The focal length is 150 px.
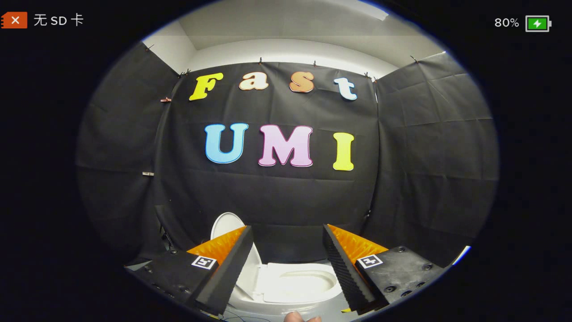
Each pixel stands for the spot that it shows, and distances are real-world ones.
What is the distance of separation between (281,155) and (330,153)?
352mm

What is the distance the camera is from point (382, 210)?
977mm

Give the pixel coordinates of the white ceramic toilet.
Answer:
(286, 308)

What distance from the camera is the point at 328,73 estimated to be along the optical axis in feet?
3.438

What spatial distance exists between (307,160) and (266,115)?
0.476 m

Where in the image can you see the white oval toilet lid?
(225,223)

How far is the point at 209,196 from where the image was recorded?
2.991ft

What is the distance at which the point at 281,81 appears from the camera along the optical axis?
1001mm

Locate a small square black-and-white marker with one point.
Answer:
(369, 260)

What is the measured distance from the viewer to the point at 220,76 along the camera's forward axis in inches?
37.32

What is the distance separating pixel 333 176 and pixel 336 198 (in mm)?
188

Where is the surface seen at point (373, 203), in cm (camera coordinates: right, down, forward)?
(72.1, 35.9, 108.0)

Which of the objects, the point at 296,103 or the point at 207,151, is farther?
the point at 296,103

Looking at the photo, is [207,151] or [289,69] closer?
[207,151]

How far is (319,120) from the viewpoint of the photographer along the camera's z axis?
102.5cm

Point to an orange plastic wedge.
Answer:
(357, 246)

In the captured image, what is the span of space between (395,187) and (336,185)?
1.594 feet

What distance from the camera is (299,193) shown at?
3.212 ft

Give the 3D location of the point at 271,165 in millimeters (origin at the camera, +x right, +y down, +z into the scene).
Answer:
(-123, -9, 969)

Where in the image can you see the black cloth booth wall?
(424, 156)

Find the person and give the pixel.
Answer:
[299, 320]

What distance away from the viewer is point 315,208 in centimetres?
98.8
